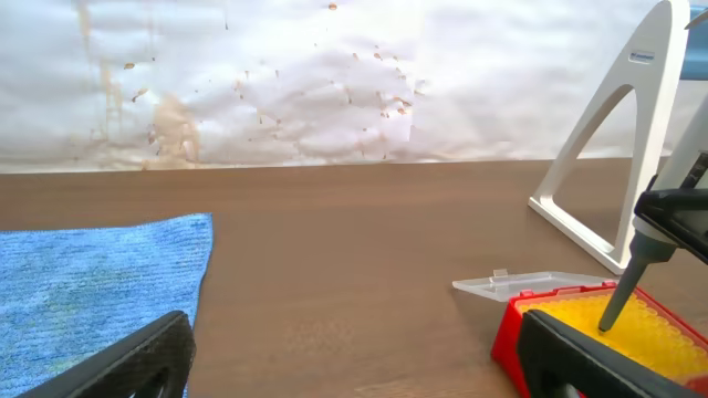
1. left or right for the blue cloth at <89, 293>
Left
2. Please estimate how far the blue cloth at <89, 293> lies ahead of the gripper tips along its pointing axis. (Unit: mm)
169 mm
